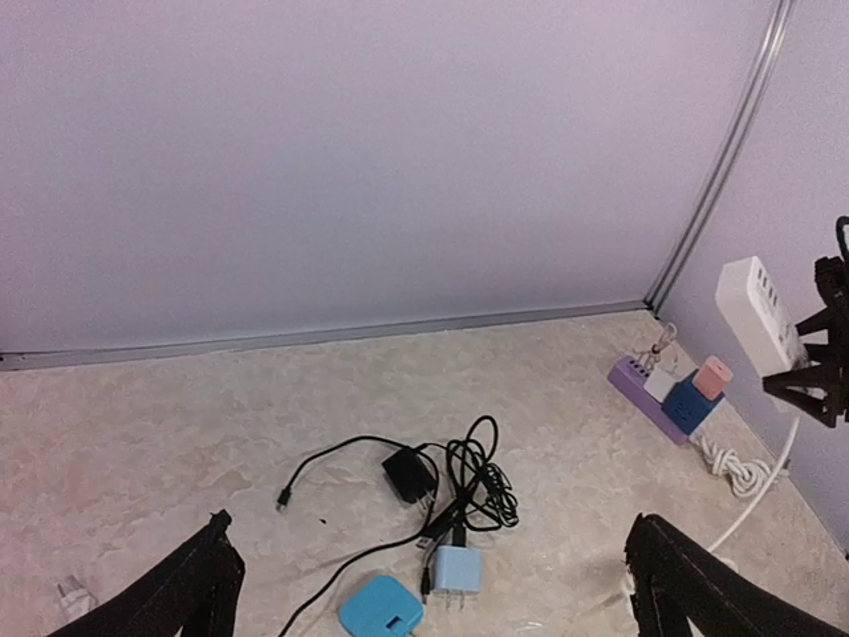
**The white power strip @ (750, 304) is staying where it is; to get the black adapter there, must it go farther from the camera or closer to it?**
closer

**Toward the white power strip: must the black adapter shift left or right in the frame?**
right

